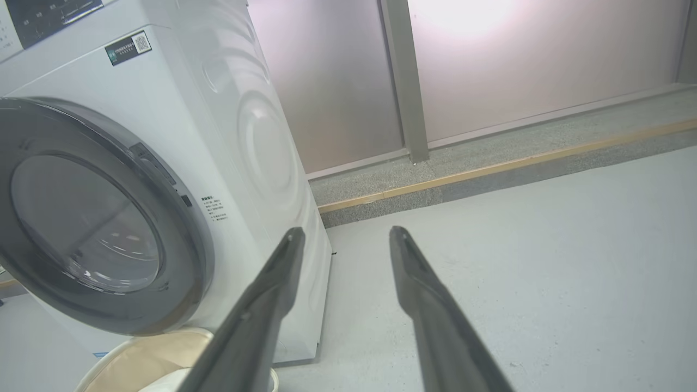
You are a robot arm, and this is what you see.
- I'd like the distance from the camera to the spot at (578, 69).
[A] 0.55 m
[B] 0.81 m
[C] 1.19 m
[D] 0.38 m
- [C] 1.19 m
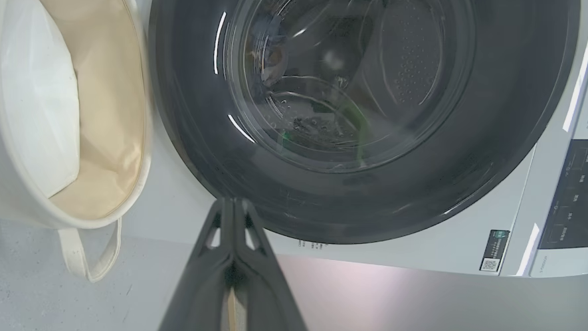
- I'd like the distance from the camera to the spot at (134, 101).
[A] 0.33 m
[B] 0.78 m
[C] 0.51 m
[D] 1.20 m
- [A] 0.33 m
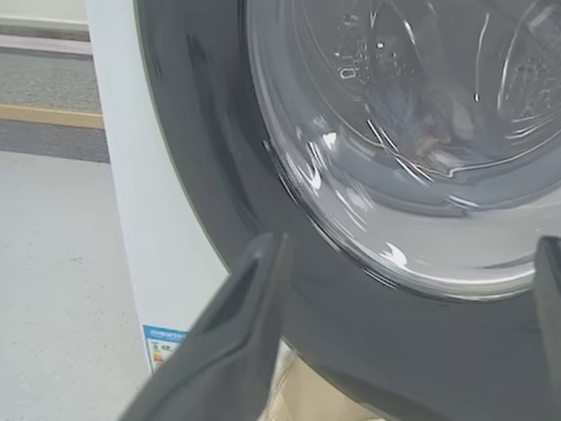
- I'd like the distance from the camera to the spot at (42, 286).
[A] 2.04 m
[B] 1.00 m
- [B] 1.00 m
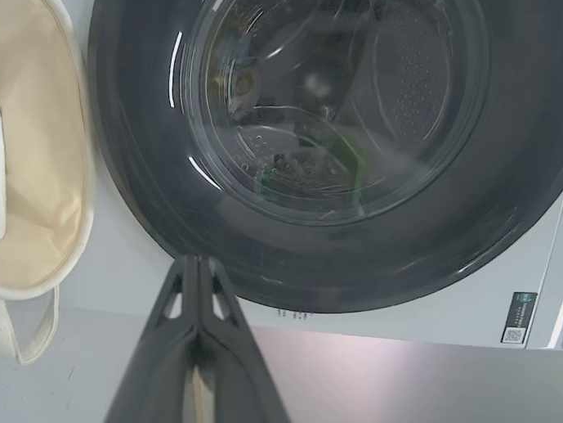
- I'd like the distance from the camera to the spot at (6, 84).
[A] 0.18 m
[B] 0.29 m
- [B] 0.29 m
